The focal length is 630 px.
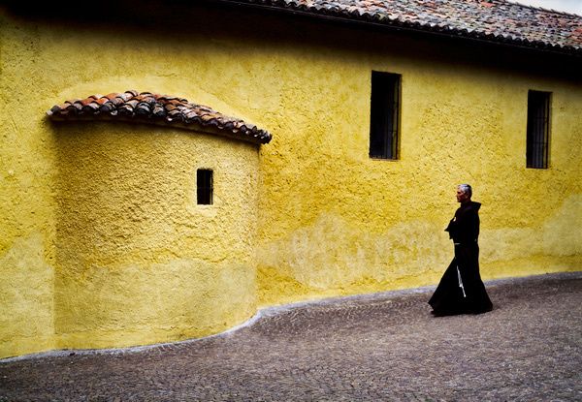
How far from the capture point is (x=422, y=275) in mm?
11422

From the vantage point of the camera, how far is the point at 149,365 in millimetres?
6891

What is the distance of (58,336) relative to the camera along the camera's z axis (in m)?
7.70

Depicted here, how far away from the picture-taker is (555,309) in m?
9.06

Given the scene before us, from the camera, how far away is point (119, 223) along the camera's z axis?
762 centimetres

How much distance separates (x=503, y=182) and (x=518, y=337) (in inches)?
216

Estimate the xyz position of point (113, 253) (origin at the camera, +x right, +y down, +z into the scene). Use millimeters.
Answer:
(-2133, 631, 7605)

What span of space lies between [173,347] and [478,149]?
23.6 ft

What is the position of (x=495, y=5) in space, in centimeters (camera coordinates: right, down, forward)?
(465, -446, 1437)

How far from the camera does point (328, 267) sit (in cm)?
1041

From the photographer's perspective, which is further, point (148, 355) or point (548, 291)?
point (548, 291)

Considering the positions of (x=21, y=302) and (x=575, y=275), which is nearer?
(x=21, y=302)

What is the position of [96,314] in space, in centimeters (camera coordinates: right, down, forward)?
(-234, 136, 758)

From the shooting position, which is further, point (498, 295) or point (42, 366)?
point (498, 295)

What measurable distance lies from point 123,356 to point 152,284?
92 centimetres

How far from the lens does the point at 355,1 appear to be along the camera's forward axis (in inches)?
440

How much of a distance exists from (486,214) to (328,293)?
376 centimetres

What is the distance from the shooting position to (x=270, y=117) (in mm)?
9984

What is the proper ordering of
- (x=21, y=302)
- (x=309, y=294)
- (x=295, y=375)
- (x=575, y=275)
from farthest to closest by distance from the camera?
(x=575, y=275) > (x=309, y=294) > (x=21, y=302) > (x=295, y=375)

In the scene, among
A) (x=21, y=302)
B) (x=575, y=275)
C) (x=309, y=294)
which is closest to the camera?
(x=21, y=302)

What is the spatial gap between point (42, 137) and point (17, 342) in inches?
98.3

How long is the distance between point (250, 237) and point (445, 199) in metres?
4.38

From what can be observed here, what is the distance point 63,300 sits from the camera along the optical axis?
771cm
